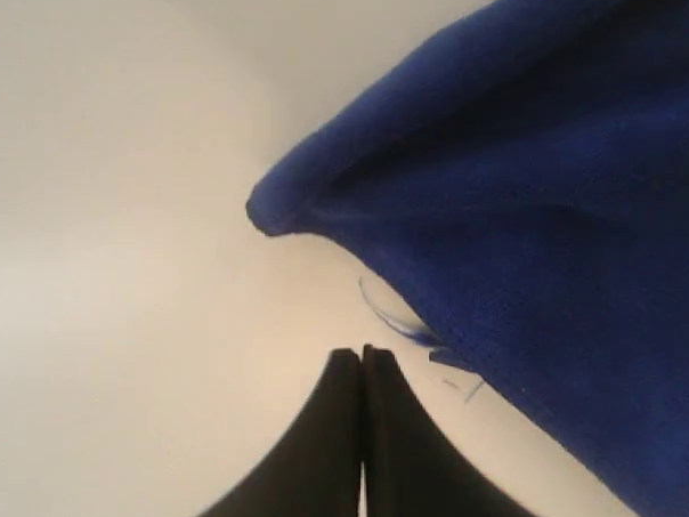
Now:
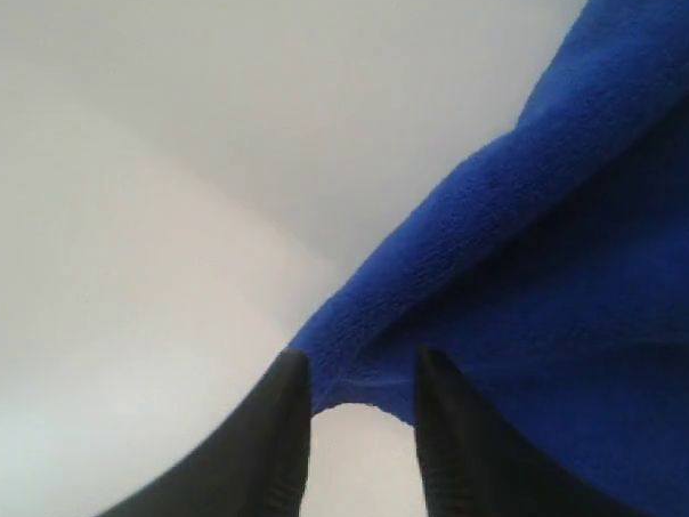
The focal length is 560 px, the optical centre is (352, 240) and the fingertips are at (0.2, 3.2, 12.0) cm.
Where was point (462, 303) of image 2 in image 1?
[416, 150]
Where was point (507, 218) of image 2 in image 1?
[470, 81]
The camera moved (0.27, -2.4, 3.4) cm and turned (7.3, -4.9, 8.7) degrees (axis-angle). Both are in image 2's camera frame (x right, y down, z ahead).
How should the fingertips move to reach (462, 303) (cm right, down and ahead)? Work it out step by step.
Same point in image 1: (416, 150)
Lens distortion: small
Corrected for the turn = (416, 150) rotated by (-7.3, 4.9, -8.7) degrees = (455, 209)
Parallax in y = 209 - 303 = -94 px
Pixels from centre = 209 - 240 = -31 px
Depth = (focal length · move down - pixels from centre · move ahead) / parallax = (560 · (-2.4) - (-31) · 3.4) / (-94) = (-1344 - (-105.4)) / (-94) = -1238.6 / (-94) = 13.2 cm
Right of the camera = (x - centre x) · depth / focal length = (462 - 352) · 13.2 / 560 = 2.6 cm
Down from the camera = (y - centre y) · depth / focal length = (303 - 240) · 13.2 / 560 = 1.5 cm
Offset = (right, down, depth) - fingertips = (2.6, 1.5, 13.2) - (0.2, 3.2, 12.0) = (2.4, -1.7, 1.2) cm
Would the fingertips close on that exact spot? no
